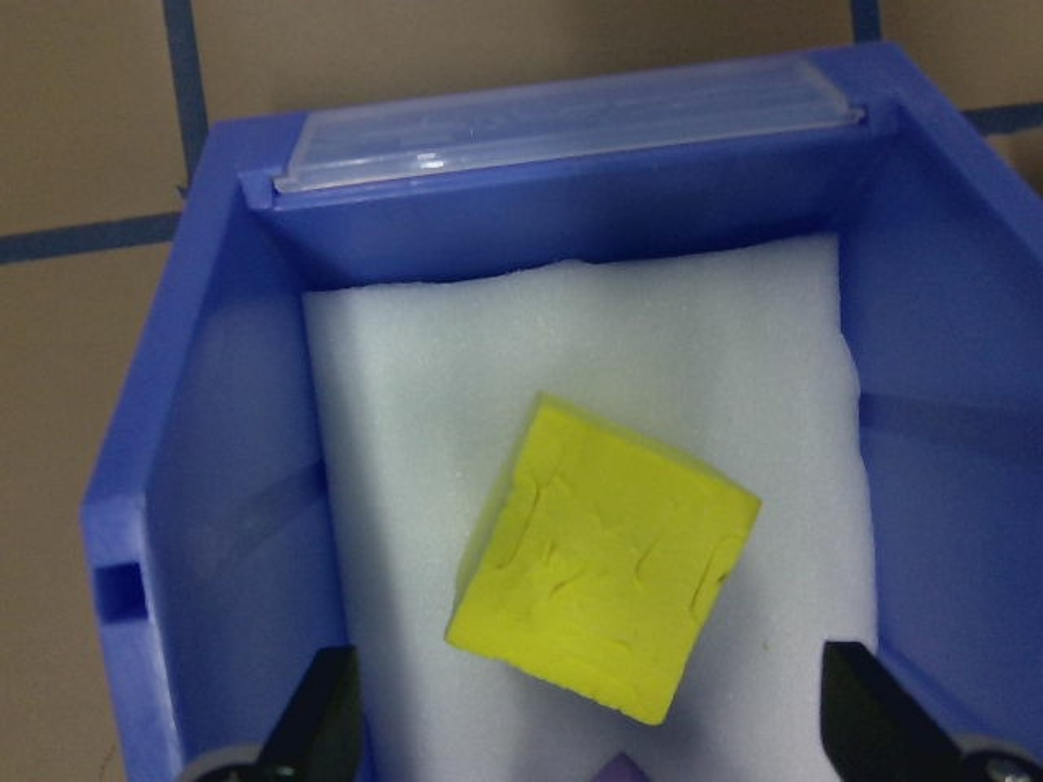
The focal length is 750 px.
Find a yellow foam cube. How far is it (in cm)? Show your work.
Pixel: (603, 579)
Endpoints: (494, 518), (712, 607)
Size in the image = sqrt((712 - 494)^2 + (607 - 518)^2) = 235 px
Physical size ≈ 5.7 cm
Depth = focal length * physical size / size in the image = 750 * 5.7 / 235 = 18.2 cm
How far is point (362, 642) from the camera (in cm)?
24.3
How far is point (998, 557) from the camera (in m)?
0.182
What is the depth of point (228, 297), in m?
0.182
